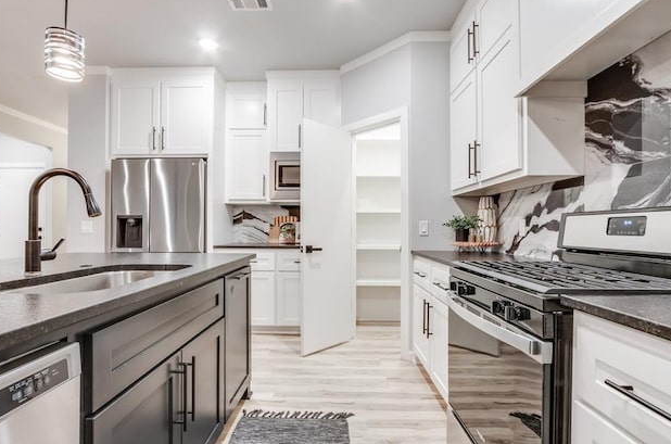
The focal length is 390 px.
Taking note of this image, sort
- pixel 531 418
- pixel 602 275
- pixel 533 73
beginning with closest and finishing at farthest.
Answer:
pixel 531 418
pixel 602 275
pixel 533 73

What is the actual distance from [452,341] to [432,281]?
0.71 m

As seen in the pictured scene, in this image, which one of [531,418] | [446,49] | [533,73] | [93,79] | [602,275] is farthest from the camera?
[93,79]

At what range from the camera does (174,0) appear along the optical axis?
273 cm

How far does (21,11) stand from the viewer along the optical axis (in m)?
2.81

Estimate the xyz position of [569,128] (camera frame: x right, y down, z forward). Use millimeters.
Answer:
(1112, -444, 1864)

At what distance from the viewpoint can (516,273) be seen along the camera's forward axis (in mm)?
1449

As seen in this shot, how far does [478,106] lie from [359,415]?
201 centimetres

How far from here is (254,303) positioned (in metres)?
3.87

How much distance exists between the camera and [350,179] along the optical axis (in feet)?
11.9

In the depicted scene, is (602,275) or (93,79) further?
(93,79)

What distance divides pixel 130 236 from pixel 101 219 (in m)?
0.35

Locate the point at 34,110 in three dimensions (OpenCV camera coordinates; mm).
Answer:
(-3998, -1483, 5117)

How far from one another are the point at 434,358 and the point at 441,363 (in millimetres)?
145

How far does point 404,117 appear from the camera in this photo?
126 inches

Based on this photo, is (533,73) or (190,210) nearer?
(533,73)

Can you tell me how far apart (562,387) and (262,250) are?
3.14 metres

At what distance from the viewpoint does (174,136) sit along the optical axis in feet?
12.6

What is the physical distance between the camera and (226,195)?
4.18 m

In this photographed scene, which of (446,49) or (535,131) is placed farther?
(446,49)

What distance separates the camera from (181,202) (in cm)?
369

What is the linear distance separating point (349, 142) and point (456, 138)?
106cm

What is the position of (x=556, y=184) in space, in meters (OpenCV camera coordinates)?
(1.19, -0.20, 2.11)
